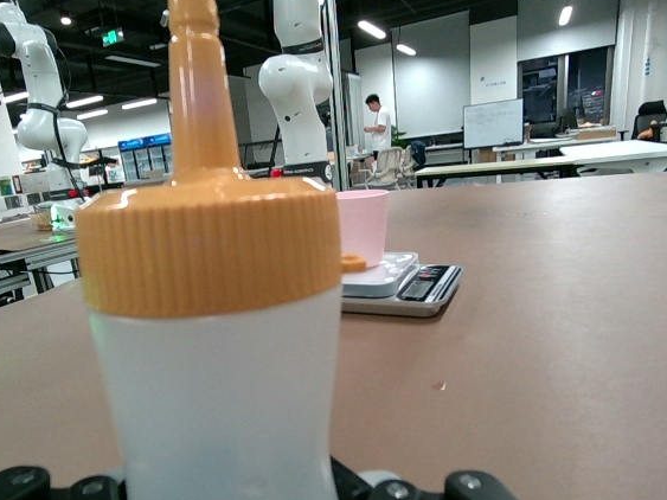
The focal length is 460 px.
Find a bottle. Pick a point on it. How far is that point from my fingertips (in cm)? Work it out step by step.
Where the fingertips would meet: at (260, 444), depth: about 16.4 cm
Bottle: at (210, 269), depth: about 8.0 cm
Forward = object depth - fingertip depth = 8.0 - 16.4 = -8.4 cm
Right of the fingertips: about -0.3 cm
Down from the fingertips: about -6.1 cm
Straight-line distance = sqrt(forward^2 + right^2 + down^2) = sqrt((-8.4)^2 + (-0.3)^2 + (-6.1)^2) = 10.4 cm
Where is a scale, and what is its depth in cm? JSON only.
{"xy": [402, 287], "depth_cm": 50.2}
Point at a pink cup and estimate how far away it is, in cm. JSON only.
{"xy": [363, 210], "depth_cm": 49.9}
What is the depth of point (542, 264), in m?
0.594
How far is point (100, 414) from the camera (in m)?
0.350
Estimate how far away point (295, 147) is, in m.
1.119
